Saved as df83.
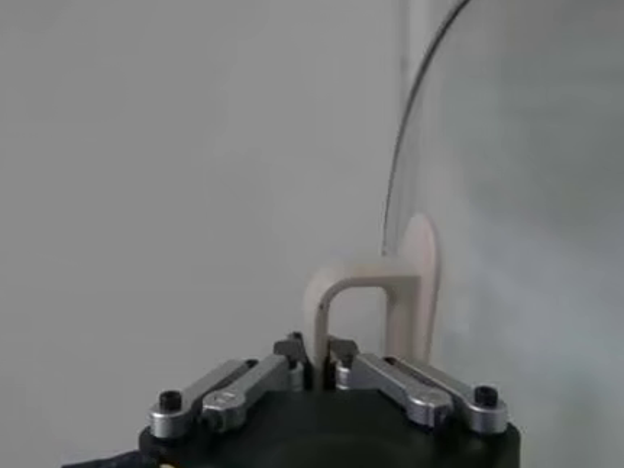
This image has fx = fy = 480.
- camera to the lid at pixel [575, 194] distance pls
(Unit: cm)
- 24.9 centimeters
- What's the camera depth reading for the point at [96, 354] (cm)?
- 56.9 centimeters
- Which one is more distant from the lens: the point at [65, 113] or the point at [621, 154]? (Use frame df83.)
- The point at [65, 113]
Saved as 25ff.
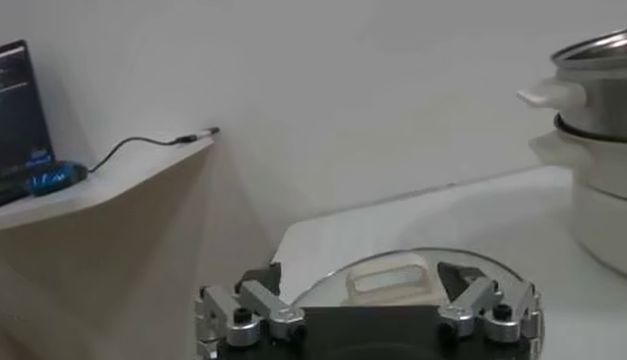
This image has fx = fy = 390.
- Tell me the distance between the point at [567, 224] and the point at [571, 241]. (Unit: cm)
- 4.4 centimeters
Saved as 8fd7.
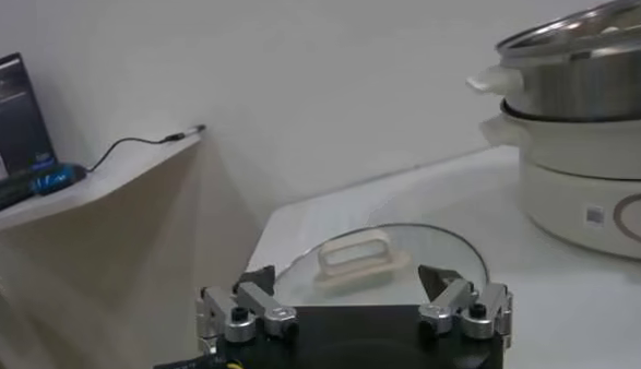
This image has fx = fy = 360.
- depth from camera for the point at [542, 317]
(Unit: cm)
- 31.5 centimeters
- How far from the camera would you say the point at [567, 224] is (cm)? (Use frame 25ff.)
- 48.5 centimeters
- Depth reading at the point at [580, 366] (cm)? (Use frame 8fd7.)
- 26.5 centimeters
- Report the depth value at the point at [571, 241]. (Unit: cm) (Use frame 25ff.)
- 45.0 centimeters
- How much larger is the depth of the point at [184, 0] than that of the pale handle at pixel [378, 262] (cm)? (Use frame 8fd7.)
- 26.8 centimeters
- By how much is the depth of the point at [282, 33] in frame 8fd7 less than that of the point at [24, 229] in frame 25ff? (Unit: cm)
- 20.9 centimeters
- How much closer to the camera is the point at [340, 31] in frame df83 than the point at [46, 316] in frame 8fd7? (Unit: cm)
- 48.0 centimeters
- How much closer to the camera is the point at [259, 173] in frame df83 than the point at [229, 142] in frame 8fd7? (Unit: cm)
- 24.1 centimeters
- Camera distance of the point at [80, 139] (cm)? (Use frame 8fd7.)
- 80.1 centimeters
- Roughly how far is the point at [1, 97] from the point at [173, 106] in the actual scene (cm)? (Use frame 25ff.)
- 32.3 centimeters
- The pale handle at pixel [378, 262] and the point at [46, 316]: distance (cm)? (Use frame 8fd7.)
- 102.1 centimeters
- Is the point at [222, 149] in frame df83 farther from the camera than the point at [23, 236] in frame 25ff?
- No
